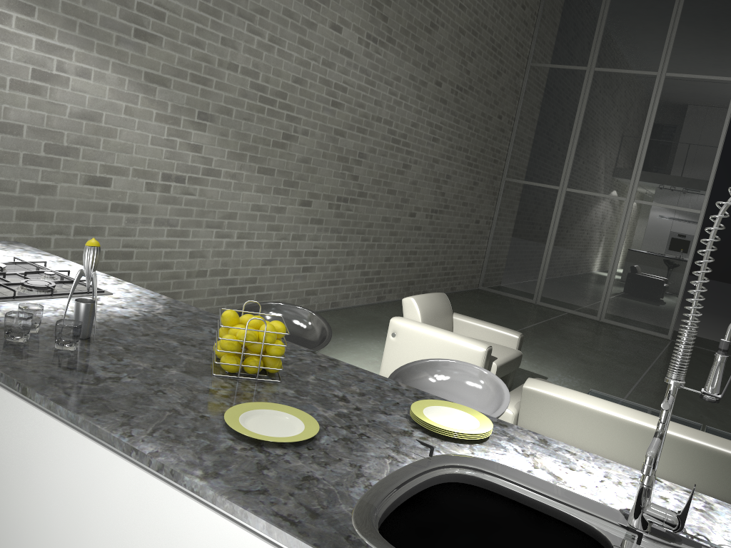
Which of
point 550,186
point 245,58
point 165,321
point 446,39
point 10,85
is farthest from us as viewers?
point 550,186

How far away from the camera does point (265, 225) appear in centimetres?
603

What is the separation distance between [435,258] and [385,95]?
9.92 feet

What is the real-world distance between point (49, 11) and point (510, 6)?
757cm

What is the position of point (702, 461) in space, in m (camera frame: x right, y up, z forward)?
(1.54, -0.86, 2.89)

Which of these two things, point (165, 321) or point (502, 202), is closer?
point (165, 321)

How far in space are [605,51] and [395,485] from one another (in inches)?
414

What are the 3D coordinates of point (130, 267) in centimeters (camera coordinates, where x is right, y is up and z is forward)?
(-179, 5, 482)

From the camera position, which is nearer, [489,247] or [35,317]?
[35,317]

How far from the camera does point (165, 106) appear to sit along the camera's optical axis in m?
4.74

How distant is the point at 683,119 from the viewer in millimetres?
9665

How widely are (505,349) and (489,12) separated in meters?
5.91

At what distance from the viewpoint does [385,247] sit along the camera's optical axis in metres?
8.15

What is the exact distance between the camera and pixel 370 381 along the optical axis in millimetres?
1903

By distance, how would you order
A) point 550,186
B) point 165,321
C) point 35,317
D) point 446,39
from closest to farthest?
point 35,317
point 165,321
point 446,39
point 550,186

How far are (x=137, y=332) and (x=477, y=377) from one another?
1.28 metres

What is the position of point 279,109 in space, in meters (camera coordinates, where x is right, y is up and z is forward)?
(-0.79, 1.51, 5.81)

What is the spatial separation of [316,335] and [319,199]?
13.0 ft

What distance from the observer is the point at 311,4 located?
230 inches

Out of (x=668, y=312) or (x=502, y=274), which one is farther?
(x=502, y=274)

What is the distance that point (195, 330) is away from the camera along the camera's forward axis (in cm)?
209

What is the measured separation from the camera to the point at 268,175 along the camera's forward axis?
5.90 meters

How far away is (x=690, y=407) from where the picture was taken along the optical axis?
20.0ft
